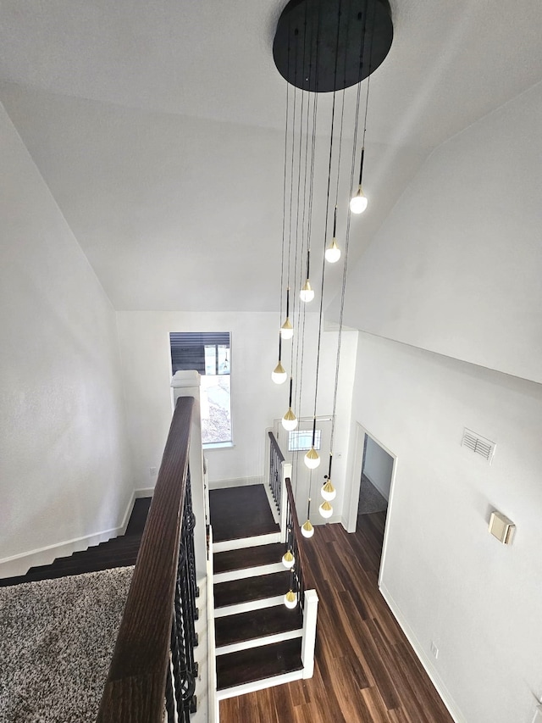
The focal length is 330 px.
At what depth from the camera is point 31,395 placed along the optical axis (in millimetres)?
2234

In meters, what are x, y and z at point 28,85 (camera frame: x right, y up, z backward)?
(-1.40, 1.59, -1.90)

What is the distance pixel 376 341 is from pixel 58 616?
4459mm

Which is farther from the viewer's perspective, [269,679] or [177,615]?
[269,679]

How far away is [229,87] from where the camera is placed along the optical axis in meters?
1.93

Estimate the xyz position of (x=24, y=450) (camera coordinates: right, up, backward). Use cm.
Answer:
(-159, -57, -212)

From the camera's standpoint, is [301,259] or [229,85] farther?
[301,259]

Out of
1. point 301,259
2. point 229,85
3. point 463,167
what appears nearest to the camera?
point 229,85

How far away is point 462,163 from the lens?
2.38 m

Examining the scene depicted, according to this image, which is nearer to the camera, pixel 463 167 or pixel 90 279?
pixel 463 167

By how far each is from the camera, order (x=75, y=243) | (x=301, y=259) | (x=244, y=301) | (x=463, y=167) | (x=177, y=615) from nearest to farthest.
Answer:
(x=177, y=615) → (x=463, y=167) → (x=75, y=243) → (x=301, y=259) → (x=244, y=301)

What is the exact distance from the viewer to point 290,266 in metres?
3.97

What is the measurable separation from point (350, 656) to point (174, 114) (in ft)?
18.0

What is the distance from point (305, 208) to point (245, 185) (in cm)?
64

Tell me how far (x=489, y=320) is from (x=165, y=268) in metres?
3.23

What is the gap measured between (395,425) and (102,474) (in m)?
3.61

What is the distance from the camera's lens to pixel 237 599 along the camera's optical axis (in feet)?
12.7

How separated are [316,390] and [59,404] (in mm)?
3471

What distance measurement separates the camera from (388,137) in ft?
7.98

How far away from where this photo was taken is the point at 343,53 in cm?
156

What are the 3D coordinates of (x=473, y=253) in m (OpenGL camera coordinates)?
(1.47, 0.78, -2.38)

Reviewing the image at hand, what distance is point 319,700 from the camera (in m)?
3.38

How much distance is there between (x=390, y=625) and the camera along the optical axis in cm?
412
